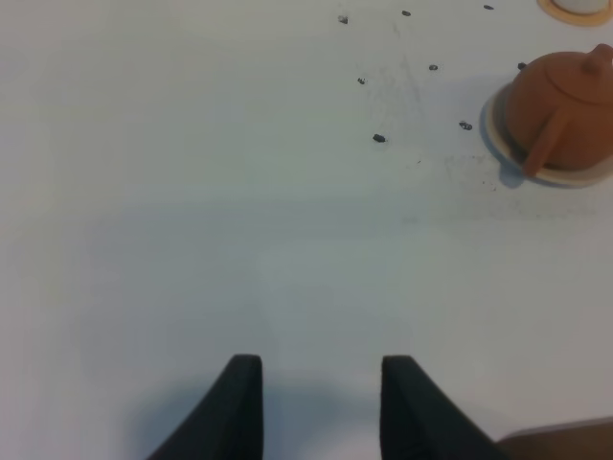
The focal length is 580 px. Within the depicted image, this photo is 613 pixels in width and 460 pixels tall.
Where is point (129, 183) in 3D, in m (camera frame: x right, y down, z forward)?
(-0.112, -0.027, 0.376)

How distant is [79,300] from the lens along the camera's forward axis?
328 mm

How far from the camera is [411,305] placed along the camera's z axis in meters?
0.339

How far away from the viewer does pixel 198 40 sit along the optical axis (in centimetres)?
46.4

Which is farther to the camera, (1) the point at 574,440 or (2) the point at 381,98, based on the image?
(2) the point at 381,98

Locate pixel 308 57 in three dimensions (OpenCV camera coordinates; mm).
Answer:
(4, -131, 458)

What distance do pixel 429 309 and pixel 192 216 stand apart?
155 mm

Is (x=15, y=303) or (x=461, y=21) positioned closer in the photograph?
(x=15, y=303)

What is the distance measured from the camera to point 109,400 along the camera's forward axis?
0.297 meters

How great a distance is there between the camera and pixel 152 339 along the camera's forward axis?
31.7 cm

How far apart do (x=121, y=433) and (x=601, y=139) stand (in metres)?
0.328

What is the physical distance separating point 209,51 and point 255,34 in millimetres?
42

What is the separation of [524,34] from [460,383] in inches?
12.51

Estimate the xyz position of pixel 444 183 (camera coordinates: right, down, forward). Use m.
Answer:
(0.095, -0.028, 0.392)

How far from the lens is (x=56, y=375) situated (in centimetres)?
30.3

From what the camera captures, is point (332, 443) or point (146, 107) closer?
point (332, 443)

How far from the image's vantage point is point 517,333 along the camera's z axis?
0.333 m

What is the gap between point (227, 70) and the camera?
445 mm

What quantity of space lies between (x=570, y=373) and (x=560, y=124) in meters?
0.152

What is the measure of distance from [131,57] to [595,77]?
1.071 feet

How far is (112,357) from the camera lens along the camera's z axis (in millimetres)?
310
